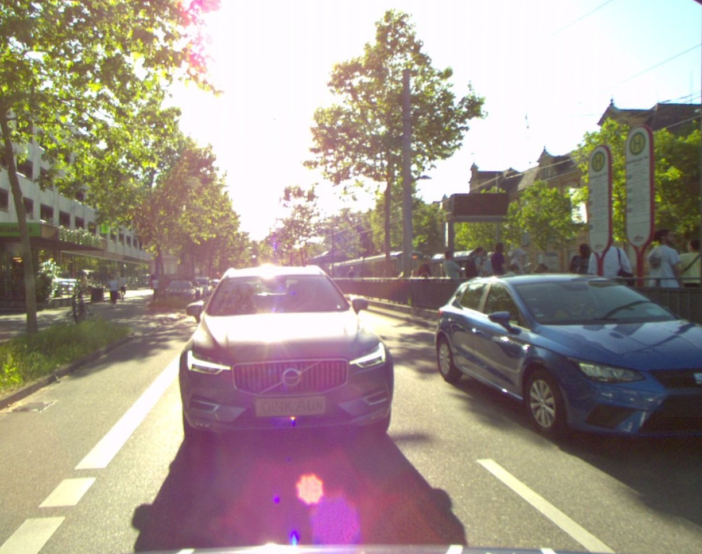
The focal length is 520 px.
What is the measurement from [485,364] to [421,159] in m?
17.3

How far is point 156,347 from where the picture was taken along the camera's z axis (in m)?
12.1

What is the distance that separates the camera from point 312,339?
497cm

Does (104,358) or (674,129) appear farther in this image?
(674,129)

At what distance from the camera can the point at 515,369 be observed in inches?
210

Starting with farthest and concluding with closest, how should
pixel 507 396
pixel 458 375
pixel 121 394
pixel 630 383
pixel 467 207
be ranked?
1. pixel 467 207
2. pixel 121 394
3. pixel 458 375
4. pixel 507 396
5. pixel 630 383

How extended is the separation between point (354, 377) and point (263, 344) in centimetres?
83

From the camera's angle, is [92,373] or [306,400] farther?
[92,373]

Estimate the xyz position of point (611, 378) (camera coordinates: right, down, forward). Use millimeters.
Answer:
(2118, 858, 4713)

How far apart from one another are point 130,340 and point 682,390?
11.8m

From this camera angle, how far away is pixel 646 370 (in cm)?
487

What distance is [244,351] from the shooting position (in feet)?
14.4

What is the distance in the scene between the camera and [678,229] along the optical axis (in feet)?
153

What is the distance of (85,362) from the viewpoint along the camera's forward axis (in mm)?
9299

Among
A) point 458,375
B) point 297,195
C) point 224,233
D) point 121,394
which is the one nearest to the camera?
point 458,375

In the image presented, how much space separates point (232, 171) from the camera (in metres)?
29.6

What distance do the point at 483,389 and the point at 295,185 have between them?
174 ft

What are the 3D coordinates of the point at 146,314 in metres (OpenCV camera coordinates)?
(-9.17, 1.66, 22.05)

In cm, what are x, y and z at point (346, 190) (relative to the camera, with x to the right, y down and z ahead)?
(-43, -435, 2659)

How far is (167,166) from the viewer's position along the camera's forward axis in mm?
27079

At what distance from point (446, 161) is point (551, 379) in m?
22.6

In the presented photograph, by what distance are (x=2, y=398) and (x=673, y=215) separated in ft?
169

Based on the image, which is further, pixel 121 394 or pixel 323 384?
pixel 121 394
